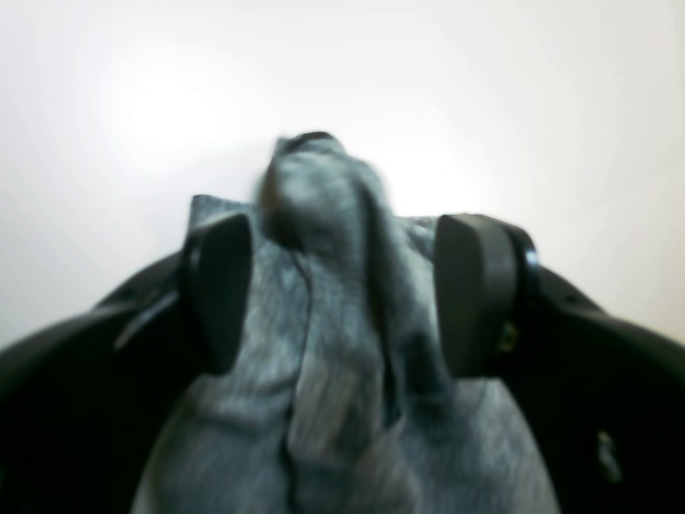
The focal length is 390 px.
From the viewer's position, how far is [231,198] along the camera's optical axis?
6.33 inches

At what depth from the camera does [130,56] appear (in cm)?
14.3

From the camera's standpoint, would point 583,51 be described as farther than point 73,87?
Yes

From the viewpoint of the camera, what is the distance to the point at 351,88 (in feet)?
0.63

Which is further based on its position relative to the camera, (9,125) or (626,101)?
(626,101)

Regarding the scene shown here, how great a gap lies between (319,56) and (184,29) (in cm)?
5.9

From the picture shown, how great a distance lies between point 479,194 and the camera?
242 mm

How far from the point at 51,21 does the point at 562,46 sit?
322mm

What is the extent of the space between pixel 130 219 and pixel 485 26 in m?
0.24

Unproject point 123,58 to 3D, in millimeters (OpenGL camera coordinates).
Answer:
(-80, 72, -142)

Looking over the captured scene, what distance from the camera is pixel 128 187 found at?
14.3 cm

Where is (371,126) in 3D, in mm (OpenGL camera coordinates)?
(15, 67, -199)

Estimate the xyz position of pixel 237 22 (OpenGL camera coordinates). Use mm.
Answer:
(-44, 98, -163)

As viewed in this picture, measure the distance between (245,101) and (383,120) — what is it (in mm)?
74

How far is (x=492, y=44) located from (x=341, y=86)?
129 millimetres

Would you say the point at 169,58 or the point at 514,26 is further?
the point at 514,26

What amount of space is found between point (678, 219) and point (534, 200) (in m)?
0.26

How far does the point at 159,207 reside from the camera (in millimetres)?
148

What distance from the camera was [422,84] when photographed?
0.22 m

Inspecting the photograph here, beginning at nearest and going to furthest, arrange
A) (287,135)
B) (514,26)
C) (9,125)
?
(9,125) → (287,135) → (514,26)

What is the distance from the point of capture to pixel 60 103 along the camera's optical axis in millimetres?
132

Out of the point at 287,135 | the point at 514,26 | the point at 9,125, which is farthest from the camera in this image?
the point at 514,26

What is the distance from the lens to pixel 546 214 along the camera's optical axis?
0.920 ft
